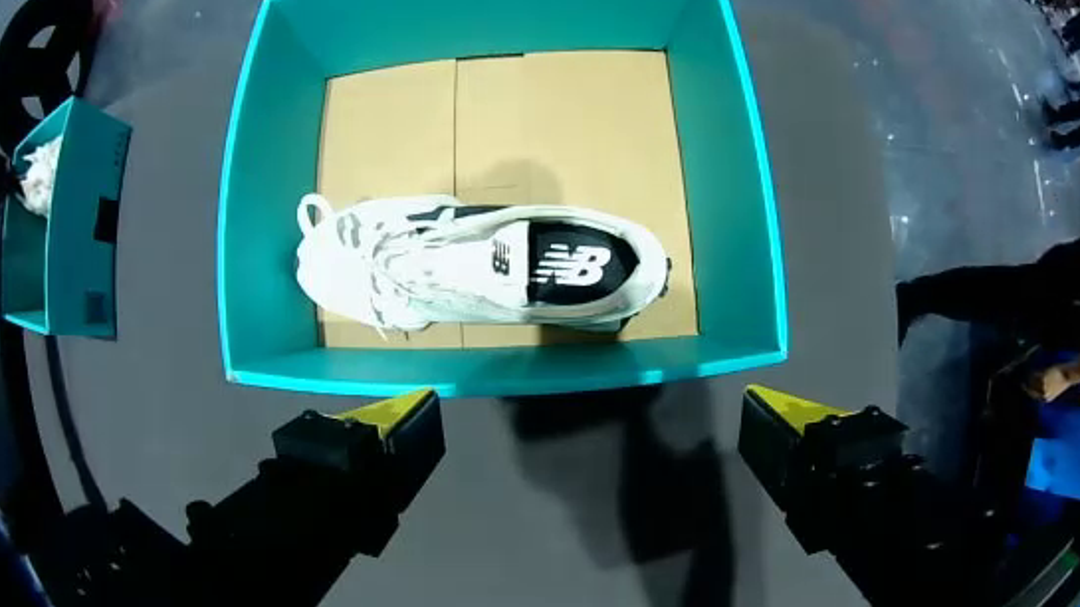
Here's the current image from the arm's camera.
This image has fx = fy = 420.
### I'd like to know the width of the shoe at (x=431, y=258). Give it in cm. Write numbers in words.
seven centimetres

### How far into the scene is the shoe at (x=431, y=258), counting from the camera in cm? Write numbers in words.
twenty-six centimetres

